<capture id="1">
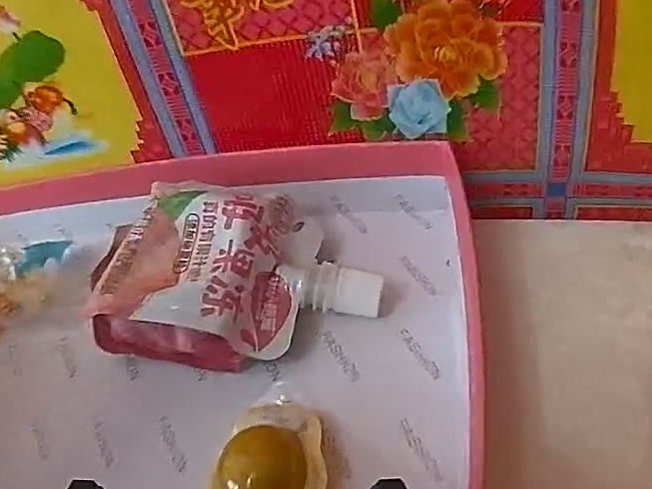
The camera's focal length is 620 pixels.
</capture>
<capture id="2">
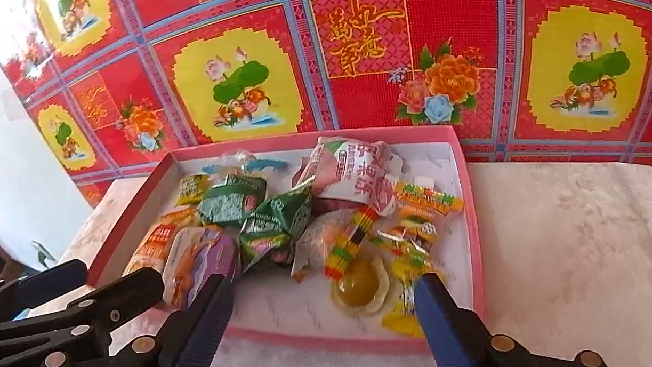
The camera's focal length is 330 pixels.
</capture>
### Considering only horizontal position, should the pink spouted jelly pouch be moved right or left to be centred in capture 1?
Right.

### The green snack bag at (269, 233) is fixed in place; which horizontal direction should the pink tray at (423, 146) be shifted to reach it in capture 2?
Left.

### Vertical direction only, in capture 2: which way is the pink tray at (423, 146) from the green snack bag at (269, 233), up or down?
Up.

